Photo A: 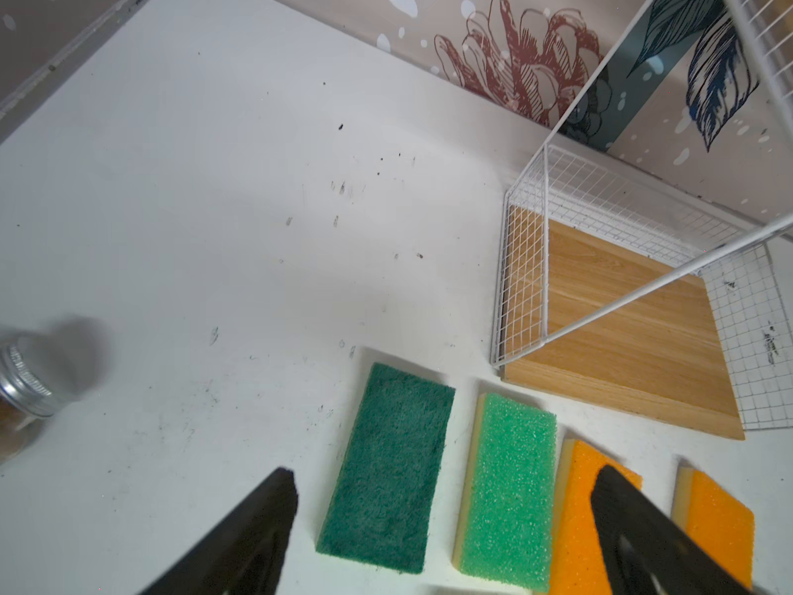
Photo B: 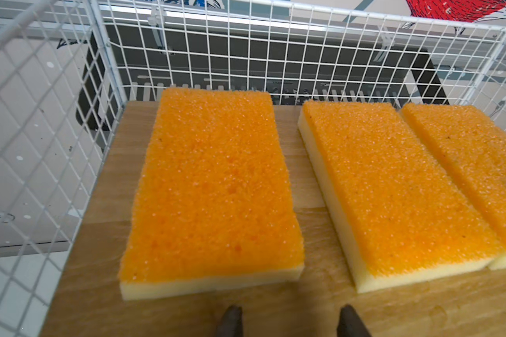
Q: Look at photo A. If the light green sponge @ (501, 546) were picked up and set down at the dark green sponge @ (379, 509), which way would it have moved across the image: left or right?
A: Left.
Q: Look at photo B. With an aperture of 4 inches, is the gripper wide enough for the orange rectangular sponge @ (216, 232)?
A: Yes.
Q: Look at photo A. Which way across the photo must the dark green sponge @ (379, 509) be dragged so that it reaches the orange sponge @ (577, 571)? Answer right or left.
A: Right.
